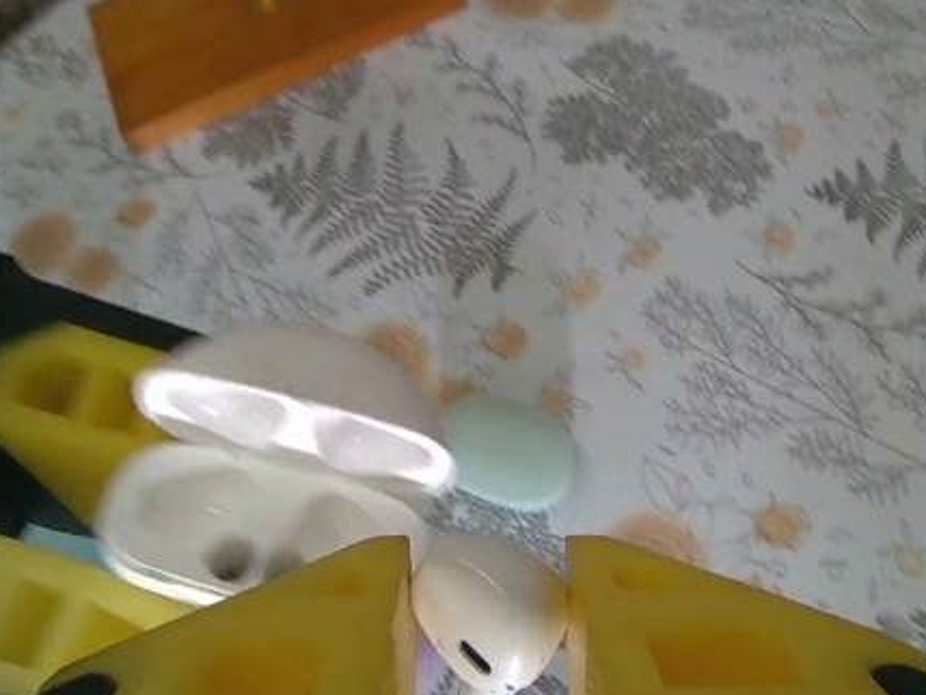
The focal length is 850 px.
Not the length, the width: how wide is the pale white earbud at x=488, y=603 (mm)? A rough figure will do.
15 millimeters
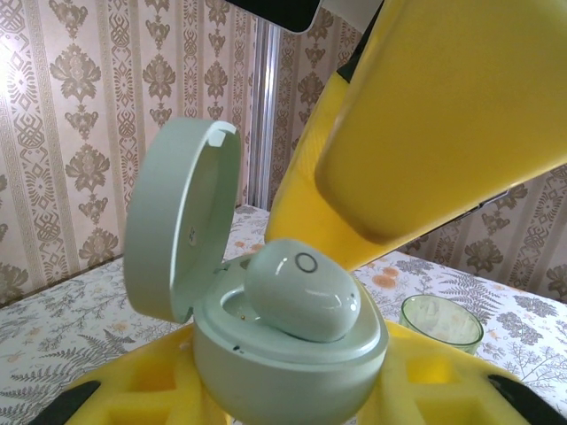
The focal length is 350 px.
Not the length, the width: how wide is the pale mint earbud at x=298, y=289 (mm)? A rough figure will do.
20 millimeters
